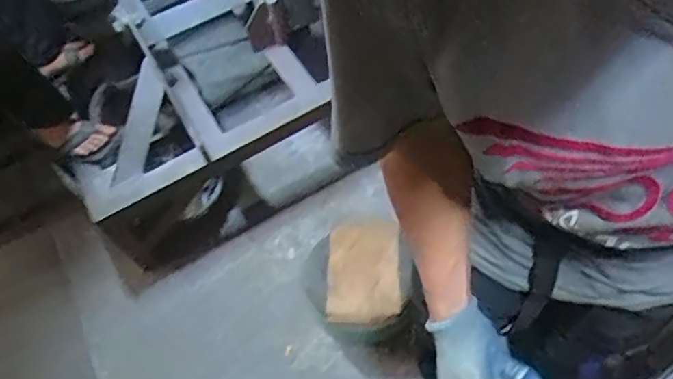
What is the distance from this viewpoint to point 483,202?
0.565 metres

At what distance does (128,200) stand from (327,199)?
0.476 m

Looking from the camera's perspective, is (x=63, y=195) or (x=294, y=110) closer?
(x=294, y=110)

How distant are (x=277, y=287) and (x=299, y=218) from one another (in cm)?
18.1

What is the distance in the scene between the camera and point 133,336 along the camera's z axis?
4.153 feet

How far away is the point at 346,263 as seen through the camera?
115.1 centimetres

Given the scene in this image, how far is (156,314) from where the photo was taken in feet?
4.245

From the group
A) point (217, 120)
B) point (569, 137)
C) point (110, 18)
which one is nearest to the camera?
point (569, 137)

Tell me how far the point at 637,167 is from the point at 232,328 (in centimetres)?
110.5

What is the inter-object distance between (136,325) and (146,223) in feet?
0.812

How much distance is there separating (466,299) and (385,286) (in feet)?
1.929

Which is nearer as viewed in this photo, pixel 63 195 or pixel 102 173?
pixel 102 173

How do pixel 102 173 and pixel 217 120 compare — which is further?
pixel 217 120

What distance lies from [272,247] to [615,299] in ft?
2.909

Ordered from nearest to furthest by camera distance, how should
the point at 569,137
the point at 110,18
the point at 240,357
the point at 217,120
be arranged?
the point at 569,137 < the point at 110,18 < the point at 240,357 < the point at 217,120

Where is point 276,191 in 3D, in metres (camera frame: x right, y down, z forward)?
(-0.152, 0.006, 1.385)

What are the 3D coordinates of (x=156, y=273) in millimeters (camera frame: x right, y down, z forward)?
(-441, 206, 1336)

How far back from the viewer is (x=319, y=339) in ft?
4.066

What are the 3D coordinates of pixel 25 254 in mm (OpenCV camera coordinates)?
(-835, 175, 1462)

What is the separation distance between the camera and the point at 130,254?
1.260m

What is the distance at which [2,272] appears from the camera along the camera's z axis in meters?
1.442

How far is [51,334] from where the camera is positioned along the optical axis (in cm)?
133.5

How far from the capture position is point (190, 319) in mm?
1286
